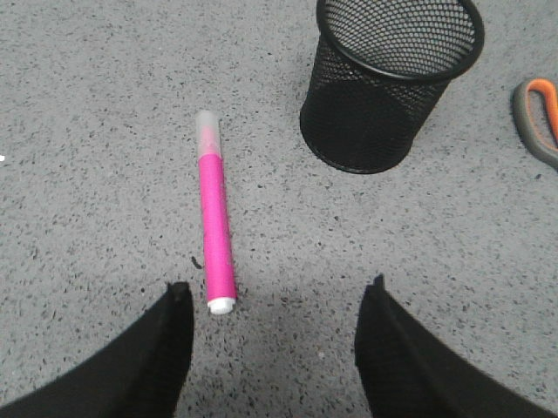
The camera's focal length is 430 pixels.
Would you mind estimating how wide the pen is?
1.4cm
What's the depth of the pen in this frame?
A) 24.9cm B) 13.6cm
A)
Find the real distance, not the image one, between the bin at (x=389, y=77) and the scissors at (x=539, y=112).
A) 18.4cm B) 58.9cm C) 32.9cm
A)
